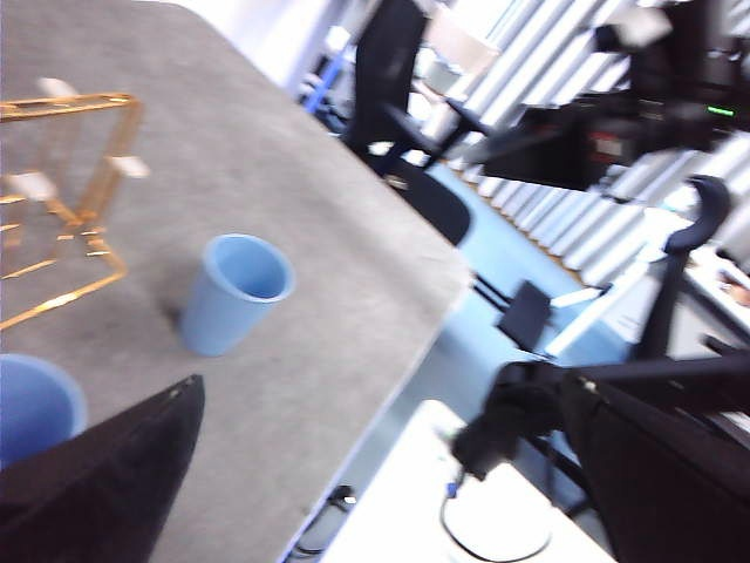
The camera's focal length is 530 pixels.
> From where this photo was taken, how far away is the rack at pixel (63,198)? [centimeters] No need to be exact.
approximately 56 centimeters
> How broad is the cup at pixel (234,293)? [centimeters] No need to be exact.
approximately 7 centimeters
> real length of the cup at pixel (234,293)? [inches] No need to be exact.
approximately 5 inches
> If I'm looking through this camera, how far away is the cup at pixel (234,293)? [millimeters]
approximately 471 millimeters
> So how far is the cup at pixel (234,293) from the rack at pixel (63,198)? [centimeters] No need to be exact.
approximately 24 centimeters
